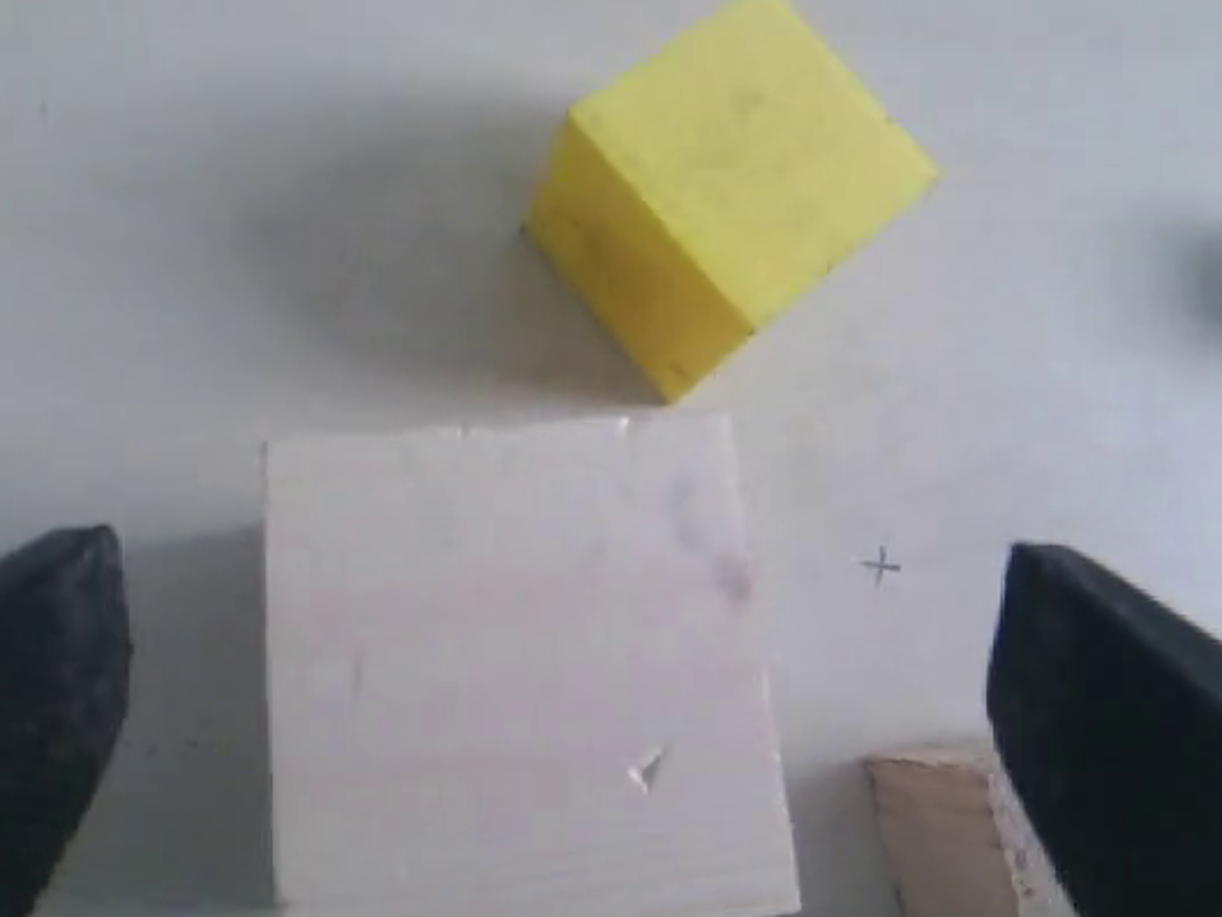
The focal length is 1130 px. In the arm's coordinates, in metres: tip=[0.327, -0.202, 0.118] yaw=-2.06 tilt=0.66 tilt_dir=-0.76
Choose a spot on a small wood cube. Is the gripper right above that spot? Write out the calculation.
Small wood cube: pixel (525, 719)
Where the gripper would land: (491, 625)
Error right in the picture ≈ 0.005 m
Error up in the picture ≈ -0.014 m
Picture right, in the arm's axes = (cos(yaw), sin(yaw)) = (cos(-2.06), sin(-2.06)) = (-0.470, -0.883)
Picture up, in the arm's axes = (-sin(yaw), cos(yaw)) = (0.883, -0.470)
Move = error right × picture right + error up × picture up = 0.005 × (-0.470, -0.883) + (-0.014) × (0.883, -0.470) = (-0.015, 0.002) m
Target = tip + move = (0.327, -0.202) + (-0.015, 0.002) = (0.312, -0.200) m
Length of the move = √((-0.015)² + 0.002²) = 0.015 m
Lined up (within 0.02 m)? 0.015 < 0.02, so yes
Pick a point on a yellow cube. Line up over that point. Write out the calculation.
Yellow cube: pixel (714, 181)
Where the gripper would land: (491, 625)
Error right in the picture ≈ 0.048 m
Error up in the picture ≈ 0.089 m
Picture right, in the arm's axes = (cos(yaw), sin(yaw)) = (cos(-2.06), sin(-2.06)) = (-0.470, -0.883)
Picture up, in the arm's axes = (-sin(yaw), cos(yaw)) = (0.883, -0.470)
Move = error right × picture right + error up × picture up = 0.048 × (-0.470, -0.883) + 0.089 × (0.883, -0.470) = (0.056, -0.084) m
Target = tip + move = (0.327, -0.202) + (0.056, -0.084) = (0.383, -0.286) m
Length of the move = √(0.056² + (-0.084)²) = 0.101 m
Lined up to begin with (within 0.02 m)? 0.101 ≥ 0.02, so no
